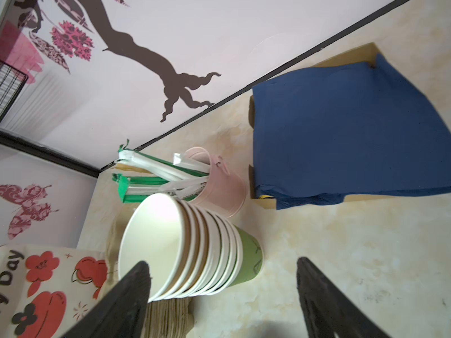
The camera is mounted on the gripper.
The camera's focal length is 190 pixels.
The left/right displacement of the cardboard box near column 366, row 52 relative to the tool tip is 220 millimetres to the right.
Right now, the printed paper bag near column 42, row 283 is 361 millimetres from the gripper tips.
In the end effector's frame, the cardboard box's up/down displacement from the approach line is 100 millimetres up.
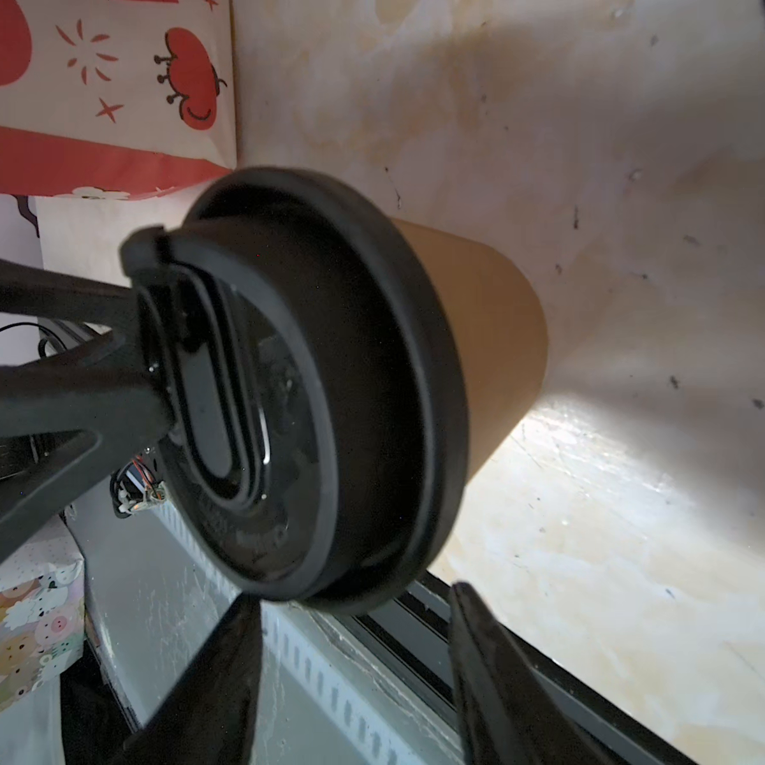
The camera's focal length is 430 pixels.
The left/right displacement of the black lid near column 300, row 349 relative to the tool tip is 9 millimetres to the left.
In the end effector's frame, the black lid near column 300, row 349's up/down displacement from the approach line is 61 millimetres up.
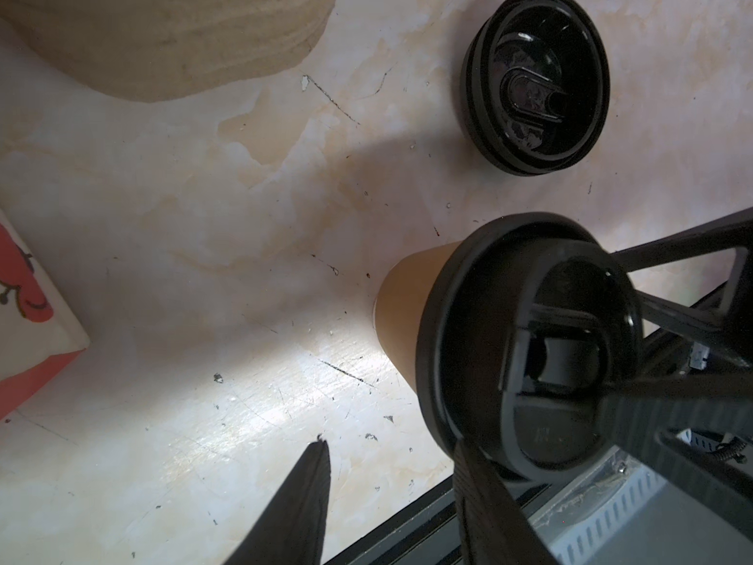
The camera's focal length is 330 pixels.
The left/right displacement of the black lid near column 536, row 69 relative to the tool tip is 92 millimetres to the right.
In the end effector's frame, the black lid near column 536, row 69's up/down displacement from the approach line is 105 millimetres up.
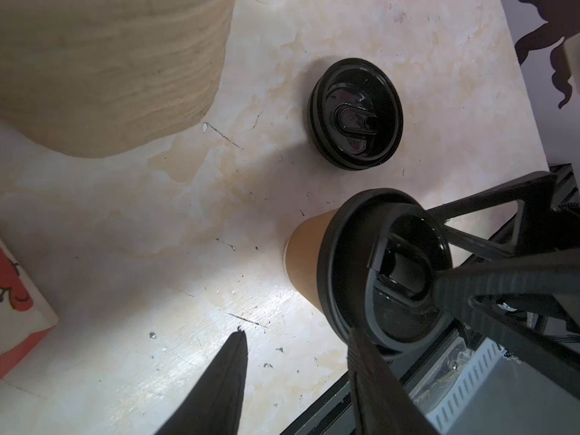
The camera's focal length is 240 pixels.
The left/right displacement of the black lid near column 355, row 111 relative to the tool tip is 58 millimetres to the right.
In the end effector's frame, the black lid near column 355, row 111's up/down displacement from the approach line is 61 millimetres up.
